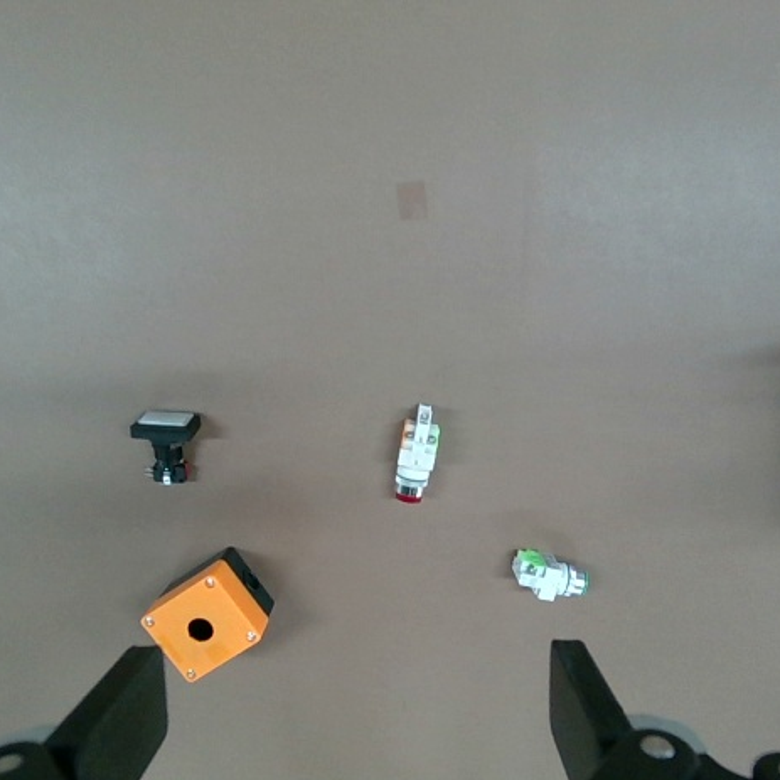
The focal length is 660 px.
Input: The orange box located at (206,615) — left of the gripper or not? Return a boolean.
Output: true
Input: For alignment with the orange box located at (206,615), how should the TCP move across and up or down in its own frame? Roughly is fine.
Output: The alignment correction needed for the orange box located at (206,615) in the end effector's frame is 0.15 meters left and 0.14 meters down.
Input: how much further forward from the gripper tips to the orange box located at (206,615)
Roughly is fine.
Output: Projected onto the approach axis, the distance from the fingertips to the orange box located at (206,615) comes to 0.36 meters.
